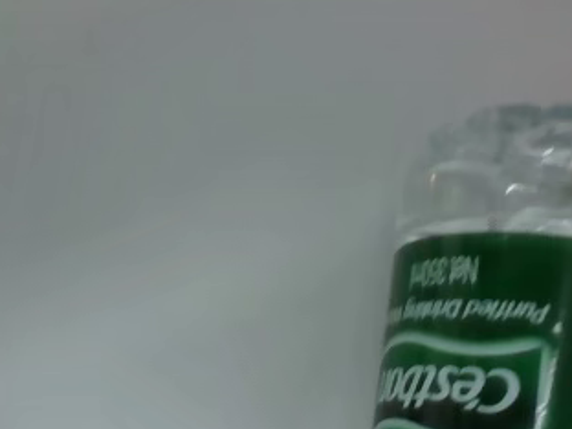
Query: Straight-line distance, the point at (140, 426) to the point at (264, 246)?
(A) 5.3 centimeters
(B) 10.6 centimeters
Result: A
Query: Distance, the point at (76, 384) to the point at (165, 321)?
(A) 0.8 centimeters
(B) 1.4 centimeters
(C) 2.7 centimeters
Result: C
Query: I'd like the distance from the camera to the point at (140, 426).
(A) 26.2 centimeters
(B) 45.7 centimeters
Result: A
Query: How far into the scene is the point at (165, 321), counting from the camera?
(A) 26.9 centimeters
(B) 14.9 centimeters
(C) 87.3 centimeters
(D) 48.5 centimeters
Result: A
Query: camera to the point at (264, 246) distance pls
(A) 15.9 centimeters
(B) 27.3 centimeters
Result: B
Query: From the camera, how far is the point at (393, 230)?
(A) 15.3 centimeters
(B) 47.9 centimeters
(C) 8.7 centimeters
(D) 27.1 centimeters
Result: D
